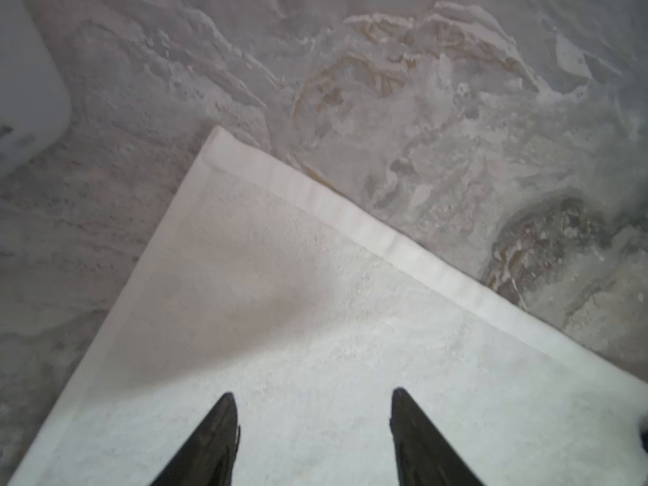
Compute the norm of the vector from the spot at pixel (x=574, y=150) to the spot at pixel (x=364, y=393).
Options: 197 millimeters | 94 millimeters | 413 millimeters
197 millimeters
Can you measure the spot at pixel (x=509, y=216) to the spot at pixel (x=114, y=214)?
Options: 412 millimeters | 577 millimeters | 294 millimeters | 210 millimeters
210 millimeters
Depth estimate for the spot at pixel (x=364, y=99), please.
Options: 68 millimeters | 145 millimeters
145 millimeters
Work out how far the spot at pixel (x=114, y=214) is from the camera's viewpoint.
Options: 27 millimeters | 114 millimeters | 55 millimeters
114 millimeters
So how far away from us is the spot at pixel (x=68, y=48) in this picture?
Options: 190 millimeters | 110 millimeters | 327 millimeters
110 millimeters
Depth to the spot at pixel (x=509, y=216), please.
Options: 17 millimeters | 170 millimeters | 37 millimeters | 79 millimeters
170 millimeters
